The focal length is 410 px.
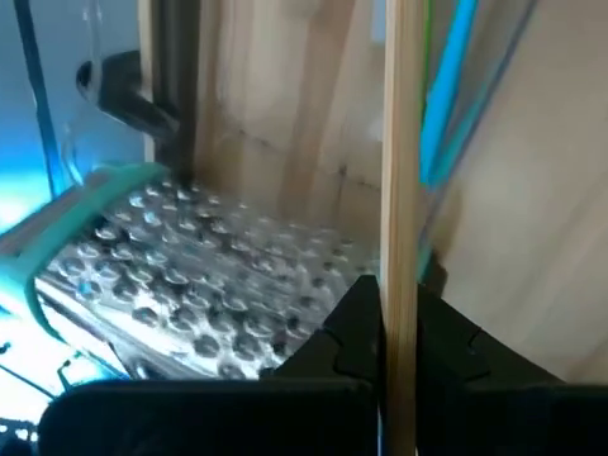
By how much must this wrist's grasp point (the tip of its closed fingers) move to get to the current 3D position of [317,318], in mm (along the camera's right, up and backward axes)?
(-15, -22, -85)

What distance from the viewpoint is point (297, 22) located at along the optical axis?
0.754 feet

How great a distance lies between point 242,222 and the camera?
246 millimetres

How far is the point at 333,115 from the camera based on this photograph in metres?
0.25

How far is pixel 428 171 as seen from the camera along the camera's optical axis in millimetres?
239

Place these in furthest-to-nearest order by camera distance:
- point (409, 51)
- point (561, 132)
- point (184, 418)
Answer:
point (561, 132) > point (409, 51) > point (184, 418)

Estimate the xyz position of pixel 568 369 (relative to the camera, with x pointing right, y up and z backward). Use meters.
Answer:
(0.181, -0.097, -0.261)

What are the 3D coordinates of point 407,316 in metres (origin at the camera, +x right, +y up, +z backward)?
(0.019, -0.016, -0.075)

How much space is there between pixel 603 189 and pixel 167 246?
0.23 metres

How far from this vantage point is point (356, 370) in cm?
6.1

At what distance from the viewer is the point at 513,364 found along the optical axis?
6.0 cm

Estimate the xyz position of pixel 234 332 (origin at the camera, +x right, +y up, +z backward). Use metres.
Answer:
(-0.031, -0.048, -0.193)

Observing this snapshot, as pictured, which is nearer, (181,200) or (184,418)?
(184,418)

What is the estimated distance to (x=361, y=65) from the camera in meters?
0.23

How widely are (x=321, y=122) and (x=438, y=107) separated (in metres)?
0.07

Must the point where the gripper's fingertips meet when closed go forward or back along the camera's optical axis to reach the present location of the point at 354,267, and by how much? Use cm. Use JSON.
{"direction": "forward", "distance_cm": 11.4}

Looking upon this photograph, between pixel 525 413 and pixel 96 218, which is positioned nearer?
pixel 525 413

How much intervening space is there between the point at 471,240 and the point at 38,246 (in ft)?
0.81

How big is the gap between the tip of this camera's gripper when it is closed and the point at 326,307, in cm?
9.2

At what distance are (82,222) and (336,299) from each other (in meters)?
0.15

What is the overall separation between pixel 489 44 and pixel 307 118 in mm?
111

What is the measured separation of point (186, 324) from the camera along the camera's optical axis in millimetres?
199

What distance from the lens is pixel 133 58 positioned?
0.28 metres

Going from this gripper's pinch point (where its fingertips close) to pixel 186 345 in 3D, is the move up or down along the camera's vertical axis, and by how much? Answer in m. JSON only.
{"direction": "down", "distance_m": 0.034}

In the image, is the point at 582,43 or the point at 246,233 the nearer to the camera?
the point at 582,43

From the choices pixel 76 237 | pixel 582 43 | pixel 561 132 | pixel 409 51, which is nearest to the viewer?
pixel 409 51

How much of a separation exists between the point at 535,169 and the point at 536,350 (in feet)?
0.44
